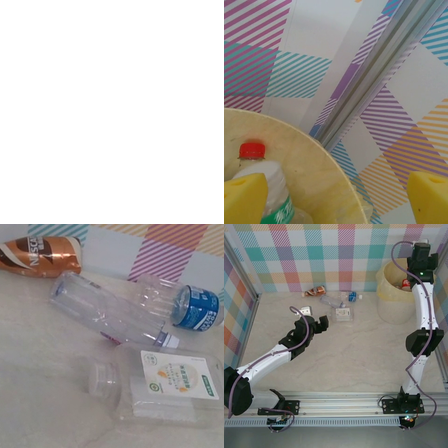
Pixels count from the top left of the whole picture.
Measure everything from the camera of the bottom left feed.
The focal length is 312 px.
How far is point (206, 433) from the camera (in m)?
0.379
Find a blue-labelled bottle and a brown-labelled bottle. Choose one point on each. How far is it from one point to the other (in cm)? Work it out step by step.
Blue-labelled bottle: pixel (188, 307), depth ≈ 44.3 cm
Brown-labelled bottle: pixel (21, 255), depth ≈ 42.7 cm
Offset in the image plane ≈ 24.5 cm
Depth offset = 44.3 - 42.7 = 1.6 cm
Straight-line distance = √(offset in the image plane² + depth offset²) = √(24.5² + 1.6²) = 24.6 cm
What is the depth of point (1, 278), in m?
0.450
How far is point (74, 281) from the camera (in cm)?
40.8
